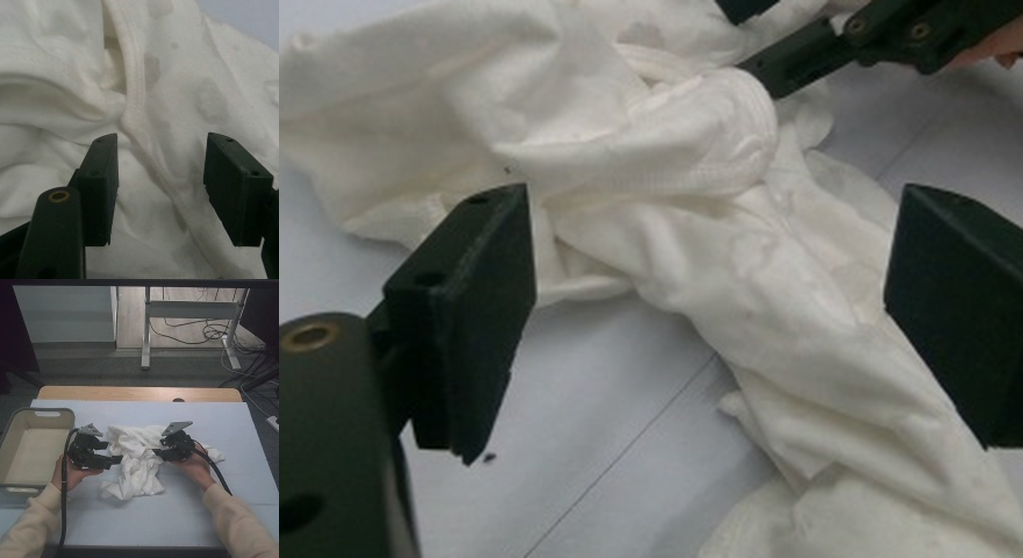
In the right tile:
> What depth does the camera see the spot at (398, 43) at? Use a full sentence.
Relative to the camera, the spot at (398, 43) sits at a depth of 153 millimetres.
> Which has the larger depth value, the spot at (337, 396) or the spot at (365, 53)? Use a full sentence.
Seen from the camera, of the spot at (337, 396) and the spot at (365, 53) the further one is the spot at (365, 53).
> At what distance from the camera does the spot at (877, 443) appear? Use a full sentence.
Looking through the camera, the spot at (877, 443) is about 148 millimetres away.
